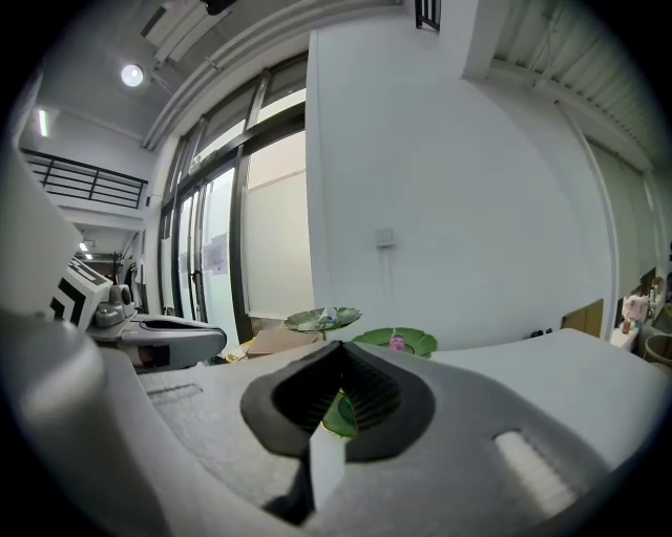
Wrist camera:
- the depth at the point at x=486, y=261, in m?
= 0.565
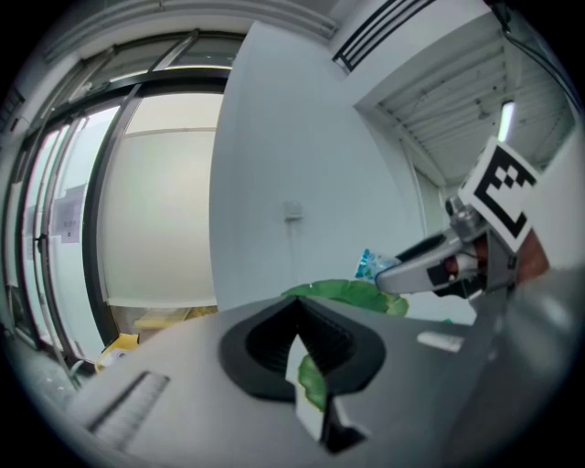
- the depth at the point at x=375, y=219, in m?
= 0.933
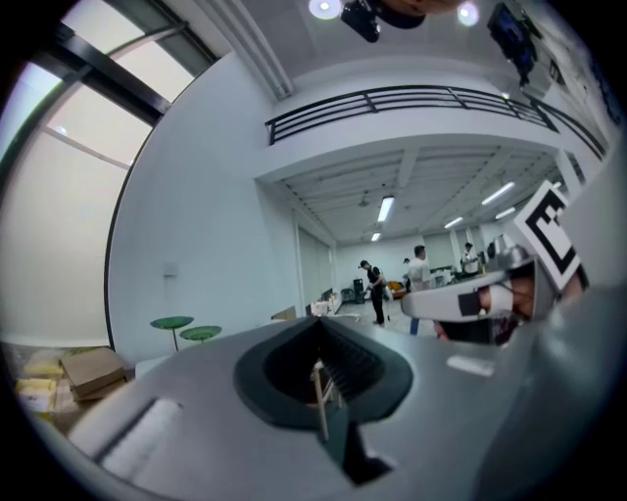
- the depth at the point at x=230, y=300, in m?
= 1.105
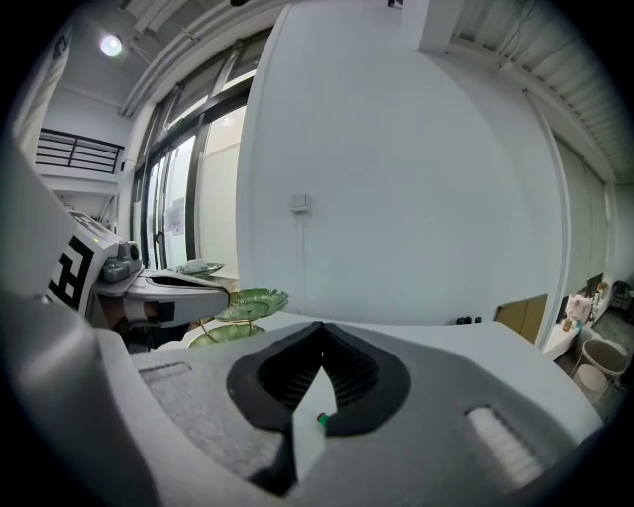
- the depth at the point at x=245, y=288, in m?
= 0.749
